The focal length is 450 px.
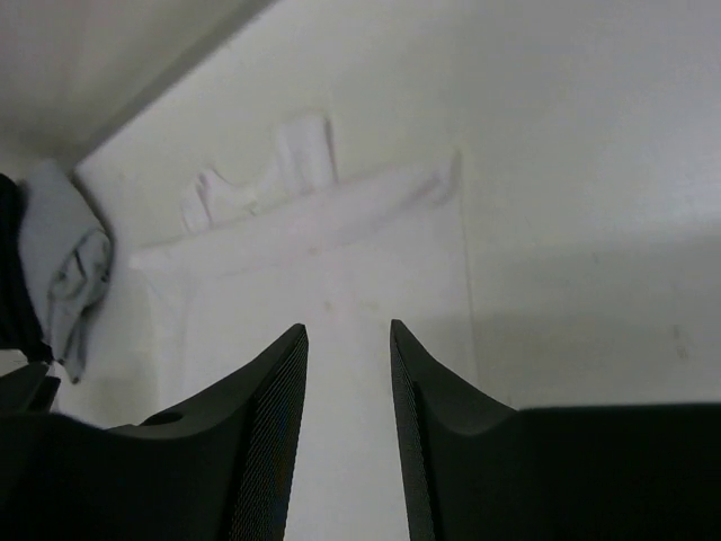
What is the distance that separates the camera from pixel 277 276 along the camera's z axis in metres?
0.315

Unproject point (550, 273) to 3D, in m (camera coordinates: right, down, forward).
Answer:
(0.085, -0.001, 0.199)

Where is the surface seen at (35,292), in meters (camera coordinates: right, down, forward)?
(-0.361, 0.020, 0.483)

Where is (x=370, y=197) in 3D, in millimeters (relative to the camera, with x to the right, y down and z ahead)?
(4, -45, 260)

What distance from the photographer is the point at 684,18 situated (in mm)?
163

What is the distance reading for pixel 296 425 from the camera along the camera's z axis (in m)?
0.126

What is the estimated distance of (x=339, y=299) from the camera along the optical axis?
28.0 centimetres

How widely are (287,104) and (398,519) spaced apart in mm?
273

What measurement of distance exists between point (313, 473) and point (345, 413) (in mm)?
59

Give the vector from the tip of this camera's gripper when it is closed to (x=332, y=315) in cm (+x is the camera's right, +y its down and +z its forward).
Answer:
(-1.4, 0.7, 13.5)

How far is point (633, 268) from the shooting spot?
0.178 metres

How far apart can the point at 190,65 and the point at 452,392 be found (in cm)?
38.3

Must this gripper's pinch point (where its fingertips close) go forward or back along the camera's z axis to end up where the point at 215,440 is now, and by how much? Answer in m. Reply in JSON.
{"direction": "back", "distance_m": 0.087}

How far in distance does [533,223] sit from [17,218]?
1.763ft

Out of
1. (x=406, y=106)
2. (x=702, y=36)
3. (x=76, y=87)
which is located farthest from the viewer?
(x=76, y=87)

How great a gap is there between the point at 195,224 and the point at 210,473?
347 millimetres

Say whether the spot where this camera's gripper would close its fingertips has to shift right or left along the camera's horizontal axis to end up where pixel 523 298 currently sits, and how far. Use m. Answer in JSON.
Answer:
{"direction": "right", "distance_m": 0.080}

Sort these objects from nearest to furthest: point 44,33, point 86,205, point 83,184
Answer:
point 44,33
point 86,205
point 83,184

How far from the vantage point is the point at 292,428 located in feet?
0.392

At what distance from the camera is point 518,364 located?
0.211 meters

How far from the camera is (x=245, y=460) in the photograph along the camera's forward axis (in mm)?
75

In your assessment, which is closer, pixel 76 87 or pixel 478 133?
pixel 478 133

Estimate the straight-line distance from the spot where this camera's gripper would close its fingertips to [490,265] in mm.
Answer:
99

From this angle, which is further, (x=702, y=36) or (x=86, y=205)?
(x=86, y=205)

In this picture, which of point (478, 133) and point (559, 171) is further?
point (478, 133)

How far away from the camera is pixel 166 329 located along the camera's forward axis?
422 mm

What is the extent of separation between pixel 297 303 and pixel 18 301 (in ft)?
1.276
